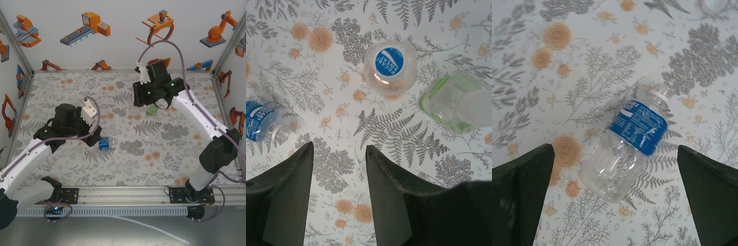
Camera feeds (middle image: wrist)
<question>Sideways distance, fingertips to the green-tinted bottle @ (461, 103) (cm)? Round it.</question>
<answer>11 centimeters right</answer>
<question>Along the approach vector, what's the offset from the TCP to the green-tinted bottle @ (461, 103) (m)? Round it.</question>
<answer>0.05 meters</answer>
